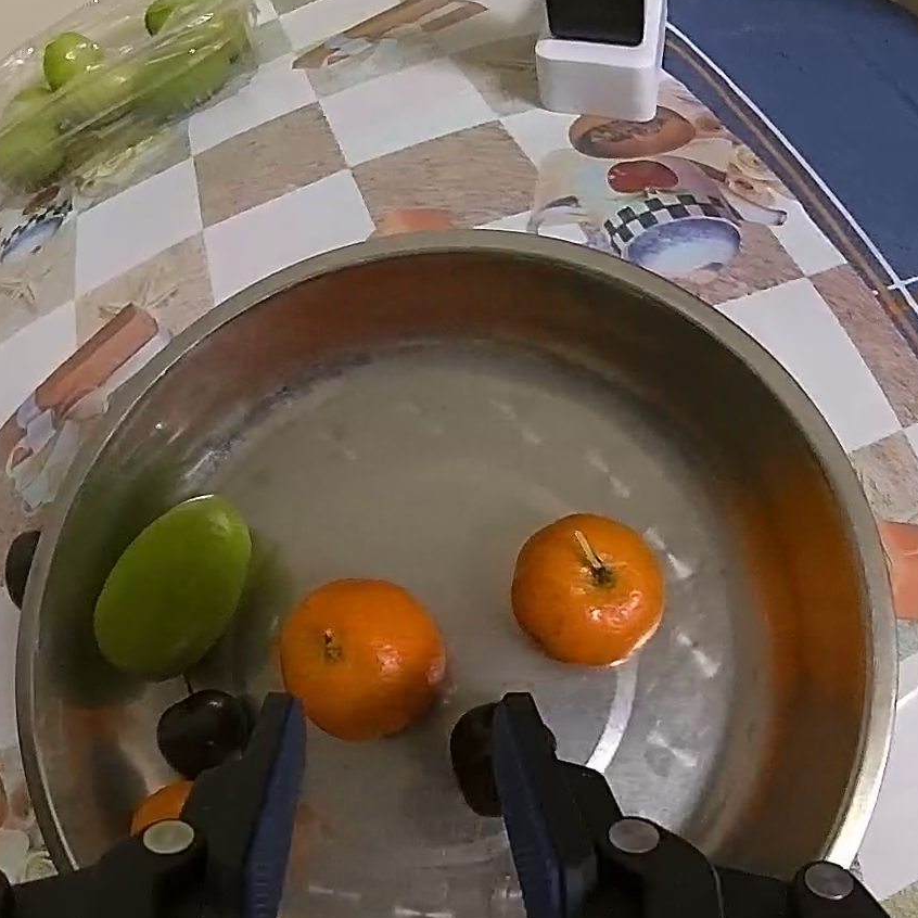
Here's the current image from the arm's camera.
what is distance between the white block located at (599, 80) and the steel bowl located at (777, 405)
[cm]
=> About 16.0 cm
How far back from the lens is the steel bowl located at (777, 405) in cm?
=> About 14.3 cm
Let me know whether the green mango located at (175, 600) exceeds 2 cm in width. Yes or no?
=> Yes
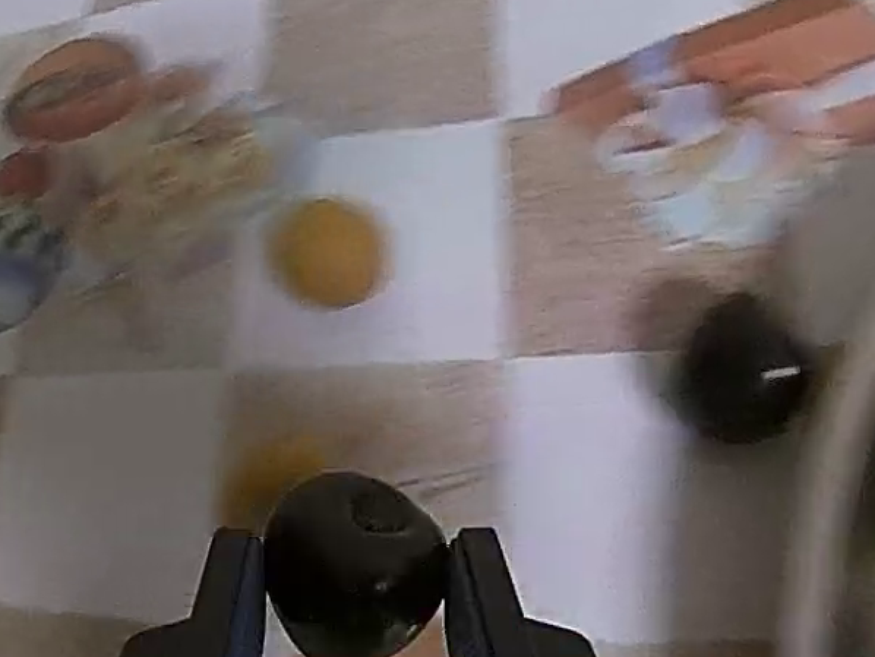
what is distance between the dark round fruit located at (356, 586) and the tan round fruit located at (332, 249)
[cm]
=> About 9.6 cm
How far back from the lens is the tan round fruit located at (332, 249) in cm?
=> About 19.6 cm
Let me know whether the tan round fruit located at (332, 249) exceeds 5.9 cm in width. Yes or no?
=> No
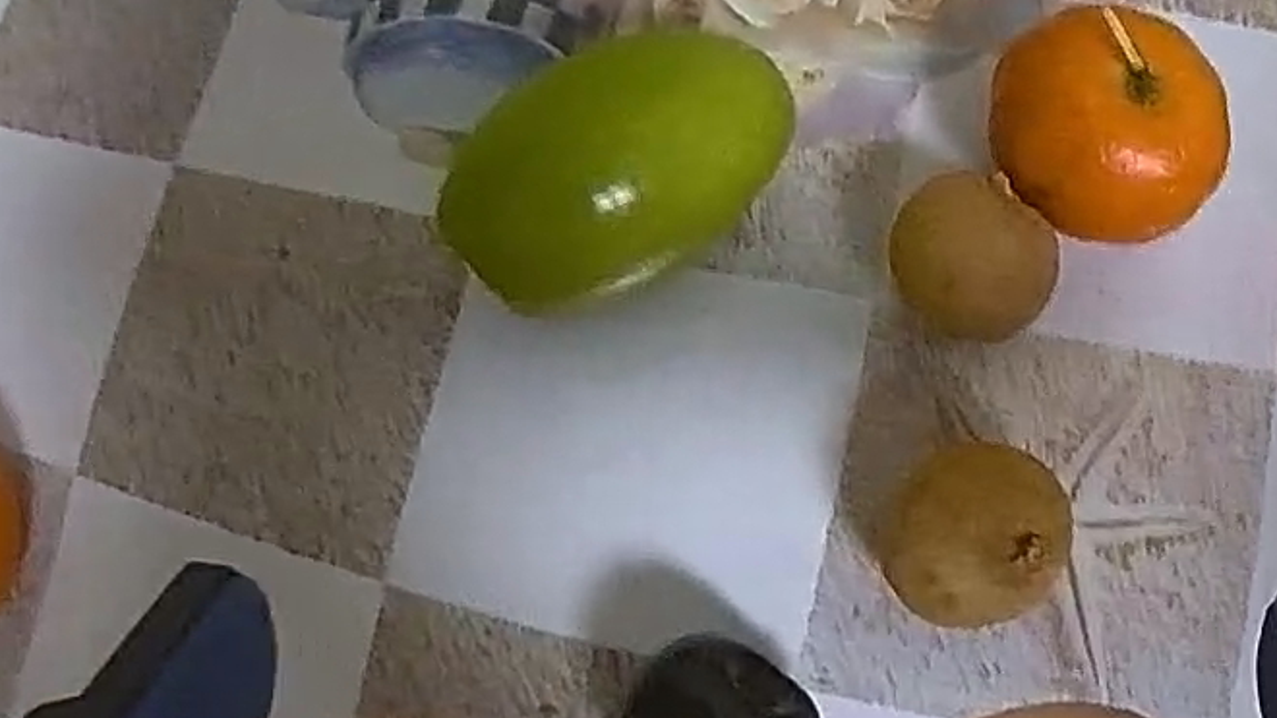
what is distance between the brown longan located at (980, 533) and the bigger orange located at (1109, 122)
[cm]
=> About 6.0 cm
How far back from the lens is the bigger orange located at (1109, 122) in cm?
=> About 16.4 cm
